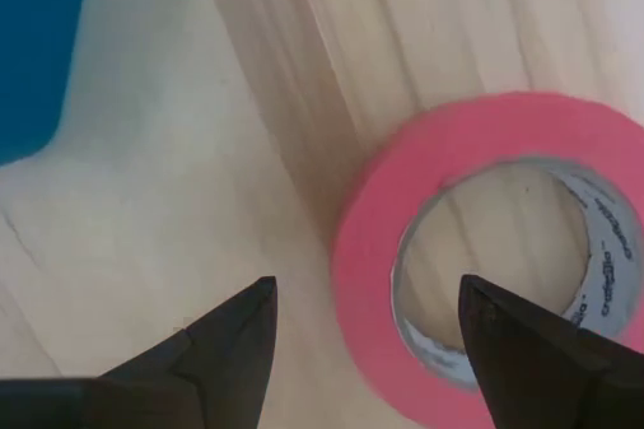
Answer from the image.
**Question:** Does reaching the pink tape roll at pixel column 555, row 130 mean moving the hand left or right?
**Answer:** Right.

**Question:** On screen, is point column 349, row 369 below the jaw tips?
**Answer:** Yes.

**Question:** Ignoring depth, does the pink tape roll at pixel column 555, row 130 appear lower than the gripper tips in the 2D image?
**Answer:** No.

